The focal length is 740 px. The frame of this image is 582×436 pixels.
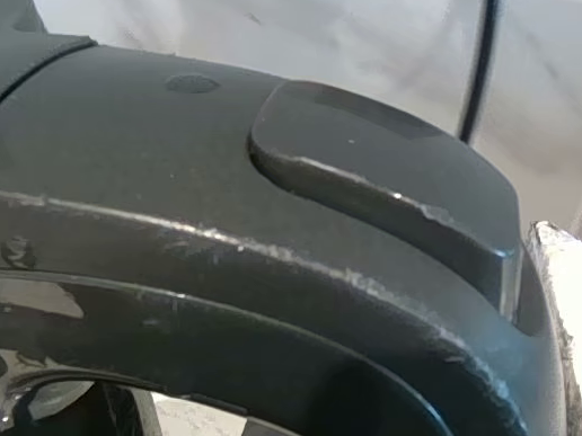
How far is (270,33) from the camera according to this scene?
1.165ft

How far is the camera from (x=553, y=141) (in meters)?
0.37

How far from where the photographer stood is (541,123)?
0.37 meters

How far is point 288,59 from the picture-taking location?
0.36m

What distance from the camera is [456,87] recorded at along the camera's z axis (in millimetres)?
358

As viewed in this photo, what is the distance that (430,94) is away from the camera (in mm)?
361

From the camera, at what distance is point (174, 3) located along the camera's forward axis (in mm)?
352

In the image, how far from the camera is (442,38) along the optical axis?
0.35 meters

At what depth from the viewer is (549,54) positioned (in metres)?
0.34
